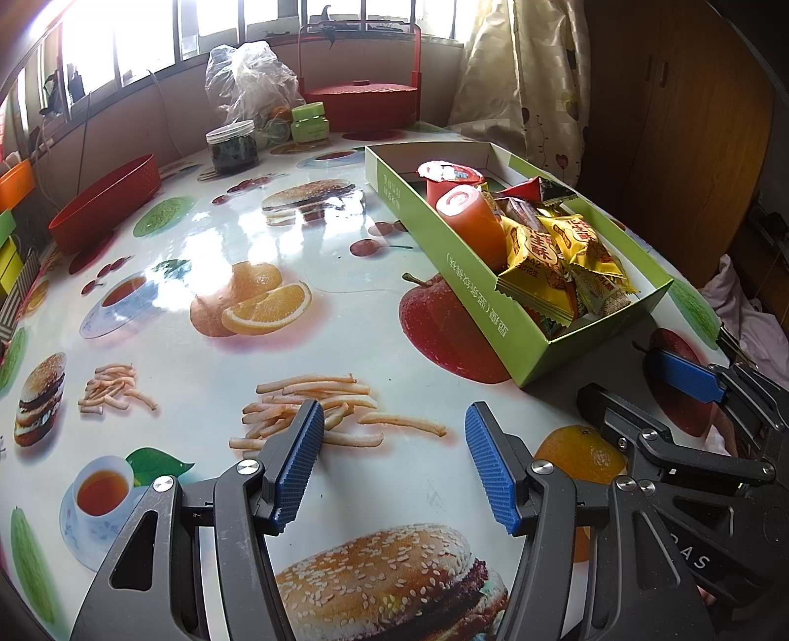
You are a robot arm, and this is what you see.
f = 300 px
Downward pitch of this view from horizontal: 49 degrees
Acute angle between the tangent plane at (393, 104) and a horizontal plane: 89 degrees
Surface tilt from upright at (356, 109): 3 degrees
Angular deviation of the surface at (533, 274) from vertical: 50 degrees
